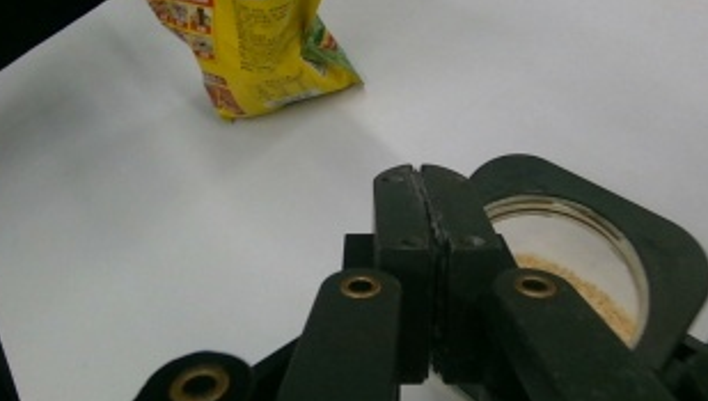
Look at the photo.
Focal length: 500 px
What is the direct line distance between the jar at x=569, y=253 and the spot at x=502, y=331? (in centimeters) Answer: Close to 8.8 cm.
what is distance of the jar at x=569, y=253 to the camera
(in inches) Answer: Depth: 5.7 in.
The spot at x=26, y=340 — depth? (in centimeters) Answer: It's about 29.0 cm away.
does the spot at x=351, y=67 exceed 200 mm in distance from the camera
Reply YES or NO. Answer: YES
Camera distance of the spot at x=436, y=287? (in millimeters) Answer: The depth is 84 mm.
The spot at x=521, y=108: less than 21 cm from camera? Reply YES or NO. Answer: NO
